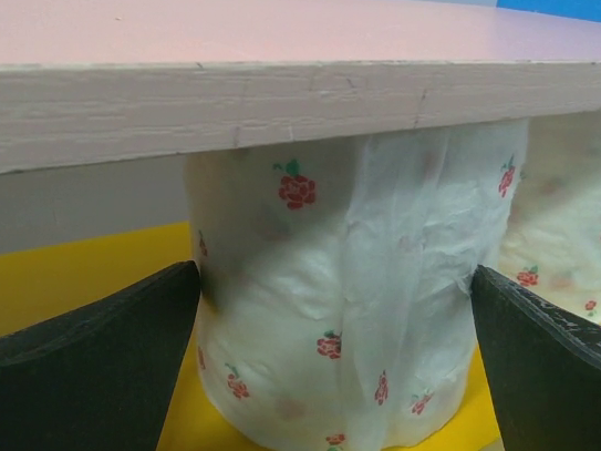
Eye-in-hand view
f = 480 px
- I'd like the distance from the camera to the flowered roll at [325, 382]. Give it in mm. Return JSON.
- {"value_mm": 136}
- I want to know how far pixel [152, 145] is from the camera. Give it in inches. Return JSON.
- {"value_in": 2.5}
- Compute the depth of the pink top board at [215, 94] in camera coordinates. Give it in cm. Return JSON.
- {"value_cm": 6.4}
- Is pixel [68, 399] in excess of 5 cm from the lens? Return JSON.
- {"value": true}
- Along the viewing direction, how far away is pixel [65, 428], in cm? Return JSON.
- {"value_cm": 8.6}
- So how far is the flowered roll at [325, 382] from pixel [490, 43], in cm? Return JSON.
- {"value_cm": 10.0}
